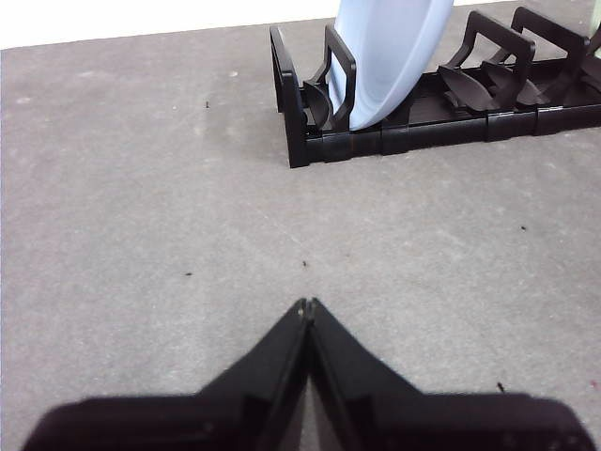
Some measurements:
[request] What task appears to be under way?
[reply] It looks like plates are being put into or taken out of a rack, though the gripper isn't holding anything that can be seen.
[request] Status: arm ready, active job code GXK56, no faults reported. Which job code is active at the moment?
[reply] The active job code is GXK56.
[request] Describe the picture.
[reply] A dark gripper points over a mostly empty, greyish tabletop towards a black rack with a pale blue plate standing in it.
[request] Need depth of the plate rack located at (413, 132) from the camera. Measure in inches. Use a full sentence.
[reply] The distance between the camera and the plate rack located at (413, 132) comes out to 13.9 inches.
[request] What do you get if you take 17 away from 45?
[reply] Taking 17 away from 45 leaves 28.
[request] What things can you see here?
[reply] I can see a light blue plate, a black rack, a greyish speckled surface and the dark gripper at the bottom.
